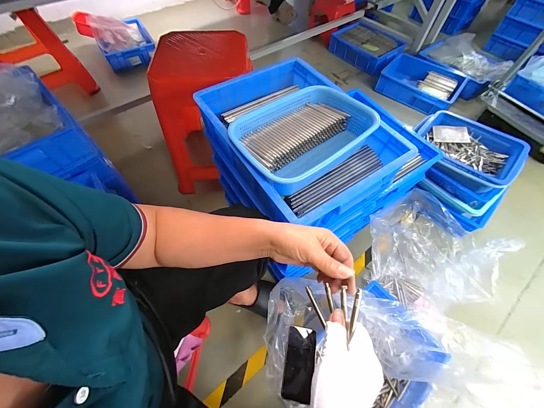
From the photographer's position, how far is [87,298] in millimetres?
208

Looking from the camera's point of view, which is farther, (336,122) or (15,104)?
(15,104)

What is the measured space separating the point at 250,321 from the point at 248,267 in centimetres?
43.0

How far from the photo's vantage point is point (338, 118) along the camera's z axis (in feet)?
1.749

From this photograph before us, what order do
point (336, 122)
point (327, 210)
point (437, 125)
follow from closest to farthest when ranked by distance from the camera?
point (327, 210), point (336, 122), point (437, 125)

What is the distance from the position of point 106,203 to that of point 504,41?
93.17 inches

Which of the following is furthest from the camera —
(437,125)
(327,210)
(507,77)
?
(507,77)

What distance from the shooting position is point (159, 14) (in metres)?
1.793

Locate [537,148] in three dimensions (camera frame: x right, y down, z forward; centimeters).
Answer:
(126.4, -26.6, 110.2)

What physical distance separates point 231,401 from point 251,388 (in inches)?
2.34

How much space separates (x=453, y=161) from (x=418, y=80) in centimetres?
81.7

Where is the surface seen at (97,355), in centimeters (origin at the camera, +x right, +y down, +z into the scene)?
(-15.0, 13.1, 19.9)

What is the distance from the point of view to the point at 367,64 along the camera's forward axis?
1407 millimetres

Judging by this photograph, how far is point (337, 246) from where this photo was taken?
0.314 metres

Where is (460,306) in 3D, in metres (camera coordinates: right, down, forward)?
(0.661, 0.359, 0.811)

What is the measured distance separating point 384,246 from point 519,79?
1.025m

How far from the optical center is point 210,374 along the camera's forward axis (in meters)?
0.649

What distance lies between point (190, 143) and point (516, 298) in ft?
4.803

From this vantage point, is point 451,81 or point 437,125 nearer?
point 437,125

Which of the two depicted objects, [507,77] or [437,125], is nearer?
[437,125]

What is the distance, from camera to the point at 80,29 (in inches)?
49.06

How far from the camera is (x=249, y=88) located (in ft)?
1.920

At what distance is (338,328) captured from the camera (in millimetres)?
273
